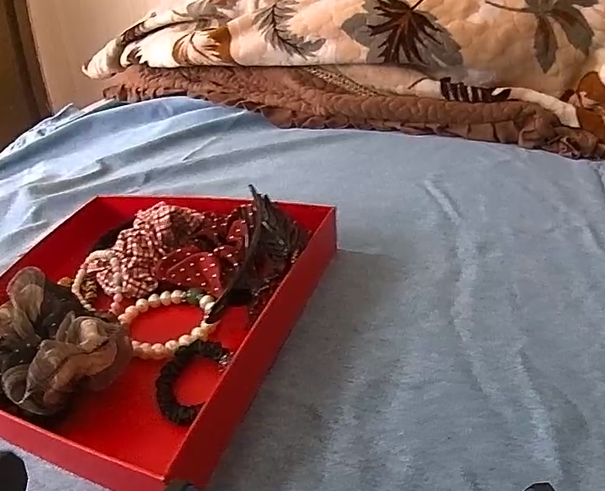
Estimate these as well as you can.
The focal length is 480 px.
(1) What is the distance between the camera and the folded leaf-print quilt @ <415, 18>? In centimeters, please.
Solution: The depth is 51.1 centimeters.
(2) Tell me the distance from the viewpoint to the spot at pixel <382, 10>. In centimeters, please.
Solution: About 52.3 centimeters from the camera.
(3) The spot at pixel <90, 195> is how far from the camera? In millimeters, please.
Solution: It's about 504 millimeters away.
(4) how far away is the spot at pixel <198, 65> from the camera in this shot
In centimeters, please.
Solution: The spot at pixel <198, 65> sits about 72.7 centimeters away.
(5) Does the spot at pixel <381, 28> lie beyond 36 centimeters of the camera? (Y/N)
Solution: Y
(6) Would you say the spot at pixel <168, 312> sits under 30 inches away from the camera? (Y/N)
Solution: Y
